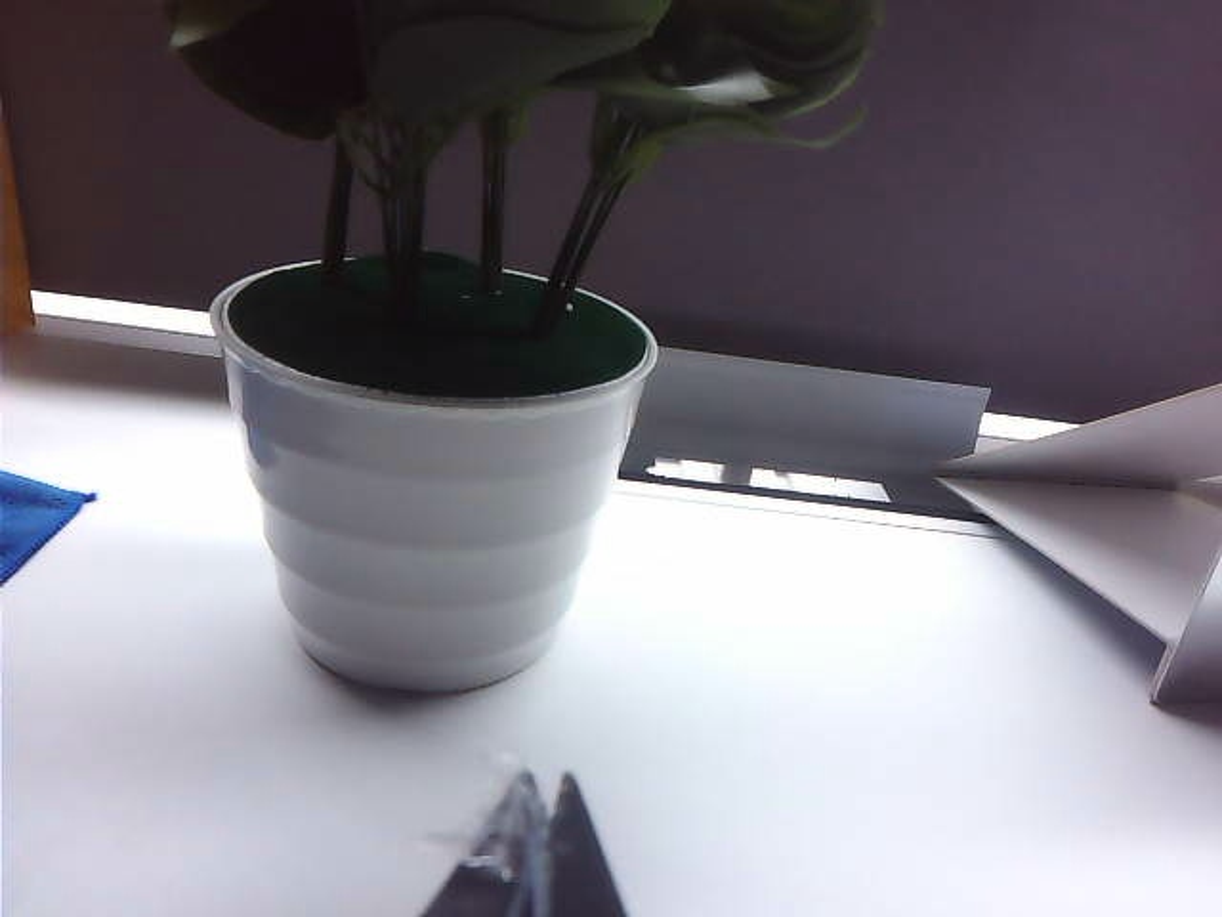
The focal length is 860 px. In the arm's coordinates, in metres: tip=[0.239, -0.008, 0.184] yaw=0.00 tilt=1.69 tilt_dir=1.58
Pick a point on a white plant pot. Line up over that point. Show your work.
White plant pot: pixel (436, 488)
Where the gripper would land: below the picture
Offset right in the picture ≈ -0.048 m
Offset up in the picture ≈ 0.185 m
Picture right, in the arm's axes = (cos(yaw), sin(yaw)) = (cos(0.00), sin(0.00)) = (1.000, 0.000)
Picture up, in the arm's axes = (-sin(yaw), cos(yaw)) = (0.000, 1.000)
Move = offset right × picture right + offset up × picture up = -0.048 × (1.000, 0.000) + 0.185 × (0.000, 1.000) = (-0.048, 0.185) m
Goal = tip + move = (0.239, -0.008) + (-0.048, 0.185) = (0.191, 0.177) m
Length of the move = √((-0.048)² + 0.185²) = 0.191 m
Already lined up (within 0.02 m)? 0.191 ≥ 0.02, so no
